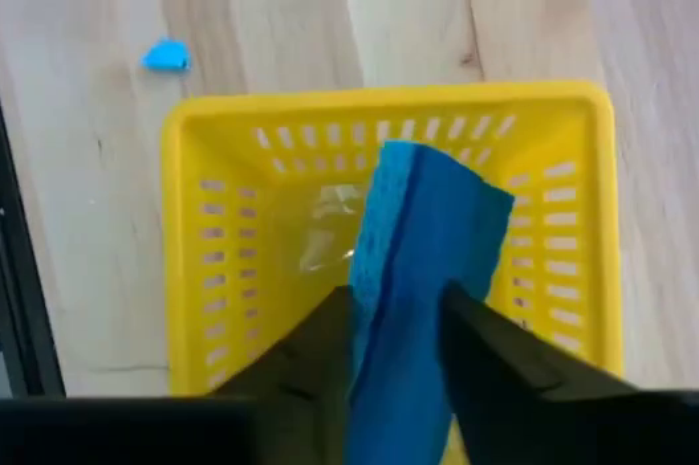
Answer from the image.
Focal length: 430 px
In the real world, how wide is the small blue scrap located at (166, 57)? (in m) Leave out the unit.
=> 0.018
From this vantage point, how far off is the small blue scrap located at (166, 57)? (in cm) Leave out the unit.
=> 16.8
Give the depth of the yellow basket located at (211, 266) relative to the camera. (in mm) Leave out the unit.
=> 129
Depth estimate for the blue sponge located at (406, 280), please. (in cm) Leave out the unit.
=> 9.7
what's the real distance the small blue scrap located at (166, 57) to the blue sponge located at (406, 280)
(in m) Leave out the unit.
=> 0.137
